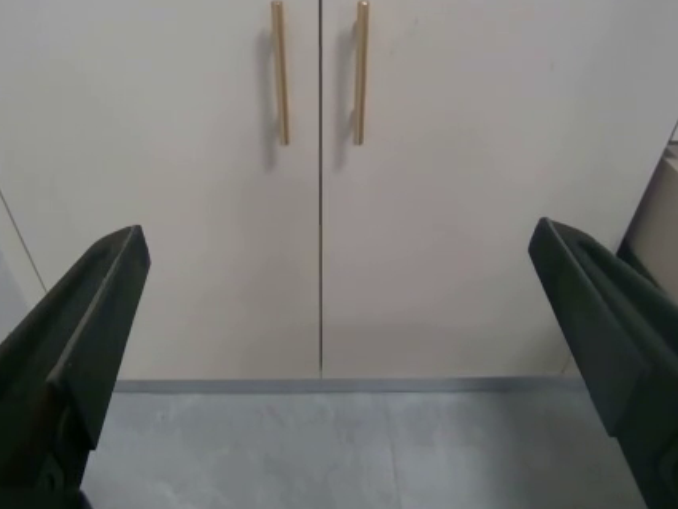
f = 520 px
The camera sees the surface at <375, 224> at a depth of 70 cm.
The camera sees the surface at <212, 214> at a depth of 67 cm.
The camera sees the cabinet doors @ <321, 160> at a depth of 63 cm.
